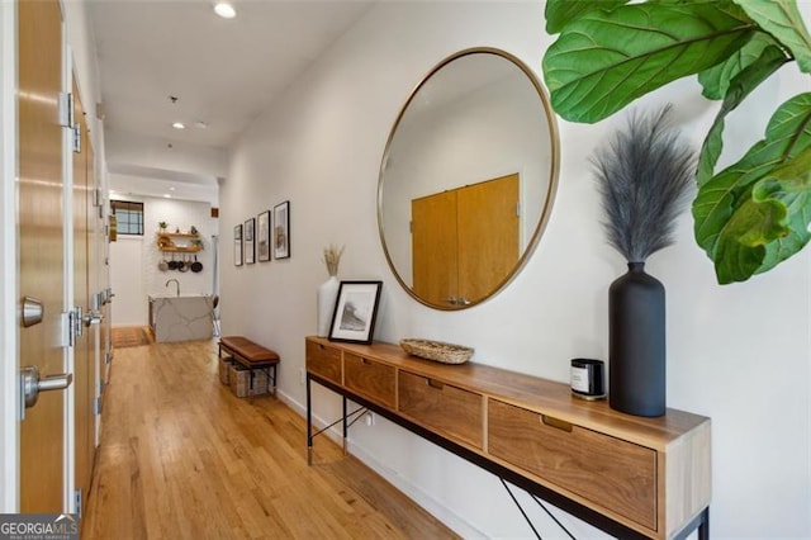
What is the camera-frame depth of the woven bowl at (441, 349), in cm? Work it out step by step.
Edges: (399, 343), (472, 357)
Actual span across the view ≈ 34.0 cm
Apparent span = sqrt((472 - 399)^2 + (357 - 343)^2) = 74 px
Focal length ≈ 400 px
Distance = focal length * actual span / apparent span = 400 * 34.0 / 74 = 183.8 cm
